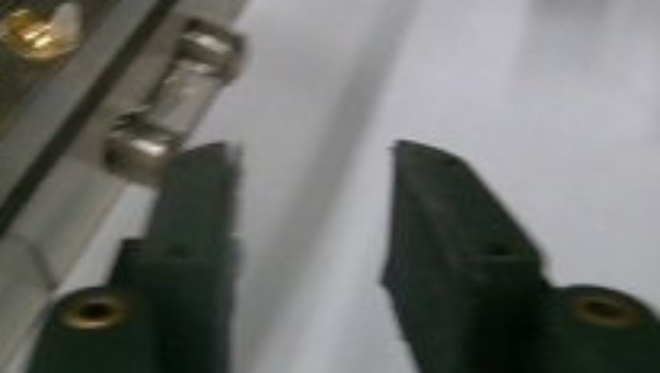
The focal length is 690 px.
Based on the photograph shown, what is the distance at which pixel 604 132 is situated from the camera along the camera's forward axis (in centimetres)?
22.8

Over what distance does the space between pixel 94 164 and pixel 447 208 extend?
0.046 metres

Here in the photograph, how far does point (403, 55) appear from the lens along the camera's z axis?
0.785ft

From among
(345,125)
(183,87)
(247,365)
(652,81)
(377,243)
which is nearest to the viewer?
(183,87)

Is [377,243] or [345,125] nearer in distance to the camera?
[377,243]

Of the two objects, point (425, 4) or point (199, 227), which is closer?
point (199, 227)

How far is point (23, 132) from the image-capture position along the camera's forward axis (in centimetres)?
20.7

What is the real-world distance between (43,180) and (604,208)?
0.167m

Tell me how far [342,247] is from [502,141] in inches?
2.51

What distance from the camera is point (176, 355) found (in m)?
0.073

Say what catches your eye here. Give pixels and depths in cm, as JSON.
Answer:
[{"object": "metal latch", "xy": [170, 100], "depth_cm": 9.8}]

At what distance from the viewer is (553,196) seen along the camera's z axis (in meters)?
0.212

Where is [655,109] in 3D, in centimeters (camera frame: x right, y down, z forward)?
(10.3, -2.5, 23.5)

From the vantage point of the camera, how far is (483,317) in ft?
0.251

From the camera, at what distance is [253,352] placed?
17.7cm

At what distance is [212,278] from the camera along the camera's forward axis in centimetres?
7.1

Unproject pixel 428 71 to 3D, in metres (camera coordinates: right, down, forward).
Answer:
(0.032, -0.039, 0.236)

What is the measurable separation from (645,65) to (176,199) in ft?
0.685
